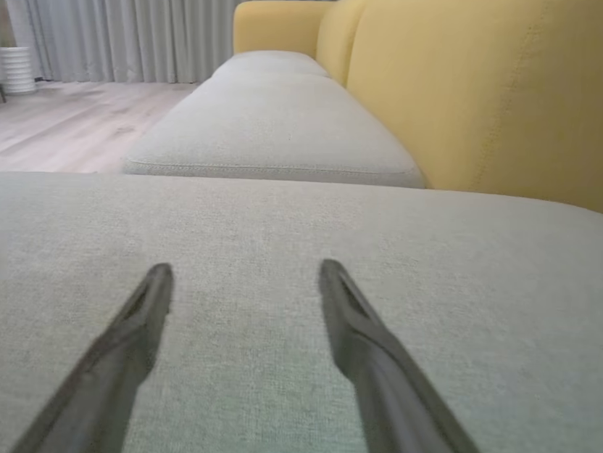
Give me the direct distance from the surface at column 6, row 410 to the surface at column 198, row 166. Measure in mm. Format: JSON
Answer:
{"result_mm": 485}
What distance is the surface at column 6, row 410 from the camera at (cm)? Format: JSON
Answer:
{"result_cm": 15.2}
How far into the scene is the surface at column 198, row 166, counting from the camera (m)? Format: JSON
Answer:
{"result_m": 0.596}
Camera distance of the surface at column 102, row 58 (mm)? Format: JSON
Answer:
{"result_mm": 3343}
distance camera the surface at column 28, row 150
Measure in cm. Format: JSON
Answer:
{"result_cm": 156.8}
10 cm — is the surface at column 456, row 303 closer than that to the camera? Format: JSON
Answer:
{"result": false}
